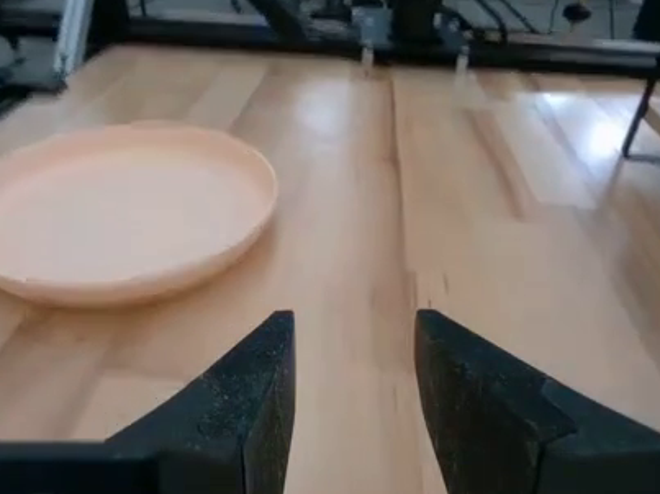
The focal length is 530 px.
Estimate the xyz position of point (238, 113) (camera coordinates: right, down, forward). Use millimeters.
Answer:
(-79, -115, 455)

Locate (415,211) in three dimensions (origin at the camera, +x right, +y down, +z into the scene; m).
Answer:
(0.054, -0.022, 0.340)

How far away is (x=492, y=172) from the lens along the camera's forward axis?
1.285ft

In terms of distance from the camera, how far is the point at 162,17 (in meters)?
0.633

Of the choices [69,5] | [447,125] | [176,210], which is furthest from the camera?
[69,5]

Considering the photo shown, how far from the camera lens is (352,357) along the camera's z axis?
0.237 metres

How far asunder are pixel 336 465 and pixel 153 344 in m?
0.097

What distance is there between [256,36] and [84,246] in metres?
0.389

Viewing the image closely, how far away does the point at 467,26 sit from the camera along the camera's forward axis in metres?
0.620

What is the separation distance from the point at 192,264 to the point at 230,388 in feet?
0.609

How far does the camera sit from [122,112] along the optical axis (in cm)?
44.5

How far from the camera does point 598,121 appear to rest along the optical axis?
19.09 inches

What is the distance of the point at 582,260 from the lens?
0.307m

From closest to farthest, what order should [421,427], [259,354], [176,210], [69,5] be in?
[259,354], [421,427], [176,210], [69,5]

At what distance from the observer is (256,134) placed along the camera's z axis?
0.420 metres

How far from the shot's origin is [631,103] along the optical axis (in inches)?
20.66

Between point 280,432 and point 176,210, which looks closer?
point 280,432

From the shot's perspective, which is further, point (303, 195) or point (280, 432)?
point (303, 195)

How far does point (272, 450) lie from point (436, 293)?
208mm

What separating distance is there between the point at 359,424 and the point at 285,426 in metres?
0.127

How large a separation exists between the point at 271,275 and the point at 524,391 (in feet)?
0.702

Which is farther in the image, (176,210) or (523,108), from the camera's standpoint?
(523,108)

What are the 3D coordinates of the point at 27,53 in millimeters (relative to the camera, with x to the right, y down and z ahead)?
(-327, -209, 557)
